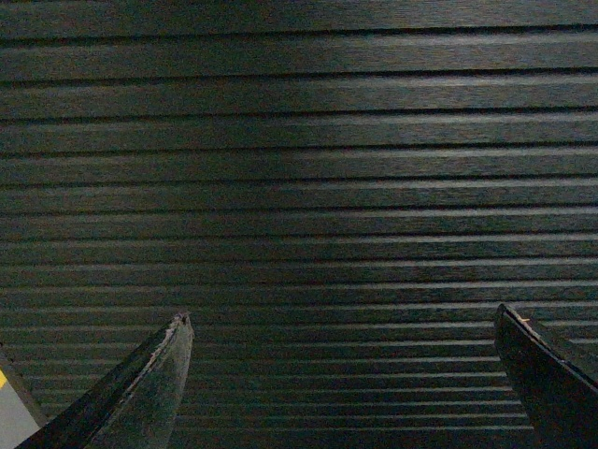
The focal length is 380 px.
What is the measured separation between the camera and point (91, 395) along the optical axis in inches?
2.80

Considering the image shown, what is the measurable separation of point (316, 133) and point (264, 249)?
97 mm

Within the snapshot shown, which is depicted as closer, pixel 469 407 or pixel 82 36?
pixel 82 36

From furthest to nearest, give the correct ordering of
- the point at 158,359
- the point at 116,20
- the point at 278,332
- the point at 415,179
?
the point at 278,332 → the point at 415,179 → the point at 116,20 → the point at 158,359

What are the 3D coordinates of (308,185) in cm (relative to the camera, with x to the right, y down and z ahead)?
(0.1, -3.2, 26.1)

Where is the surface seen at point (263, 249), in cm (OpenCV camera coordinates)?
(-3.4, 1.3, 28.7)

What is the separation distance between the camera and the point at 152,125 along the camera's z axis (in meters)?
0.241

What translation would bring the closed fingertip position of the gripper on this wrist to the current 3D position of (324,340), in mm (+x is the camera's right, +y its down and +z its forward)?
(6, 74, 233)

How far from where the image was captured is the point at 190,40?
0.719ft

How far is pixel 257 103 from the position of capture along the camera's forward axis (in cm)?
23.2

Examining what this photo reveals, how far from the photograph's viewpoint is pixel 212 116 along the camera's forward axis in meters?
0.241

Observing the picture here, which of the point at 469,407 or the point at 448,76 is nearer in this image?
the point at 448,76

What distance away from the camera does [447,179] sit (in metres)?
0.261

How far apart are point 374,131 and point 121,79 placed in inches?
6.29

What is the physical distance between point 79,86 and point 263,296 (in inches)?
7.63

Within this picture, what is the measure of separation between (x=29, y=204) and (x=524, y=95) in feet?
1.132

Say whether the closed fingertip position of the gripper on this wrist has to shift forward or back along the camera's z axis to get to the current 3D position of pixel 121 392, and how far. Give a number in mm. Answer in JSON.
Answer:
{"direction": "back", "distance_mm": 29}

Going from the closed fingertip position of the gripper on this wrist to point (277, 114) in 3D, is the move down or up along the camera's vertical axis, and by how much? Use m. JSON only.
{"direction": "up", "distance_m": 0.098}

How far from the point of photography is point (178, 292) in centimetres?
30.7

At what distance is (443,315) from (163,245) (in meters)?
0.236

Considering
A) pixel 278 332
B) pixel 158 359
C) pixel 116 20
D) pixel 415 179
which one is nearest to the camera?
pixel 158 359

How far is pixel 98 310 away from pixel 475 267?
31.3 centimetres

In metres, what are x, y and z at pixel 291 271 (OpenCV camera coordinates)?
(-0.013, 0.031, 0.296)

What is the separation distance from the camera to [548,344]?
0.079m

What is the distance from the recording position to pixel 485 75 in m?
0.227

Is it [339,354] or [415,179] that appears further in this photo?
[339,354]

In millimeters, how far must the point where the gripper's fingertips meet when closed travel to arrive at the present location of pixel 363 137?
168
